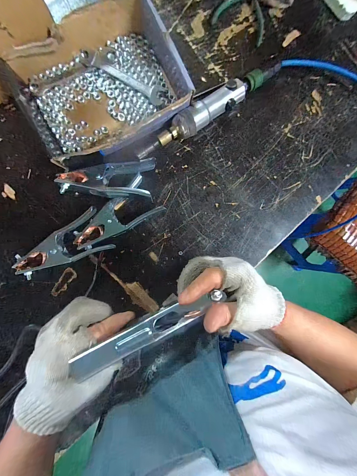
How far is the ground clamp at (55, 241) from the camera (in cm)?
36.0
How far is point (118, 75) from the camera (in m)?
0.350
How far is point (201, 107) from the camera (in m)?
0.343
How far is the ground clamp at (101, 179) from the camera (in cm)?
35.7
